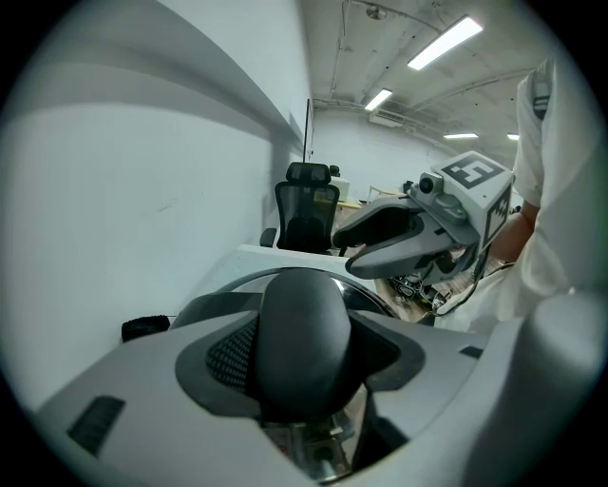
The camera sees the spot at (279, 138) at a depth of 132 cm.
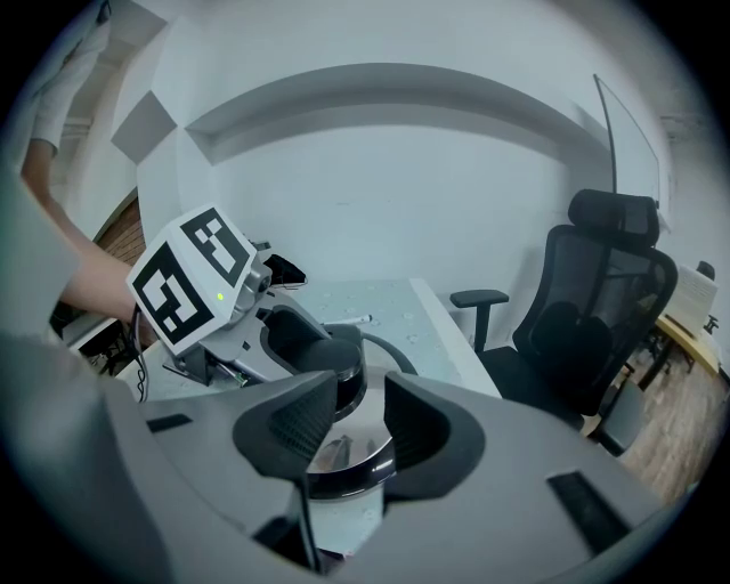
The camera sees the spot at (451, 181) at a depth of 54 cm.
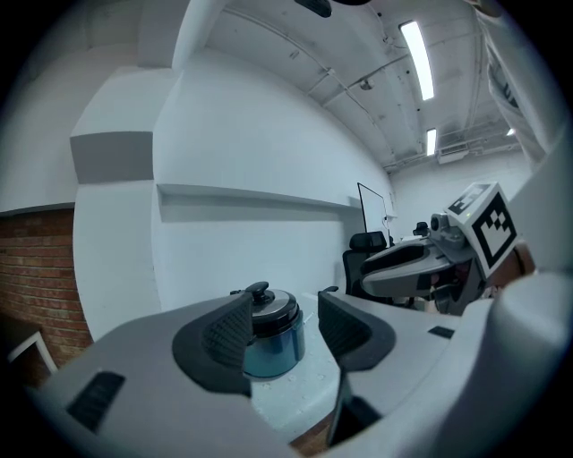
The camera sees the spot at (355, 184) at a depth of 174 cm.
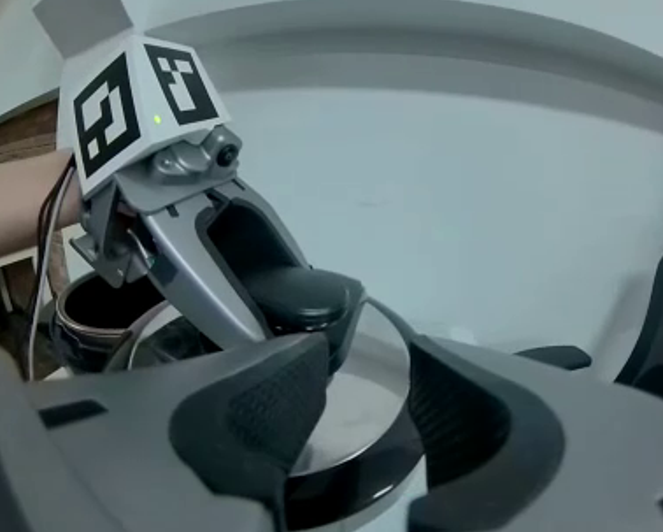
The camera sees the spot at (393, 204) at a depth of 62 cm.
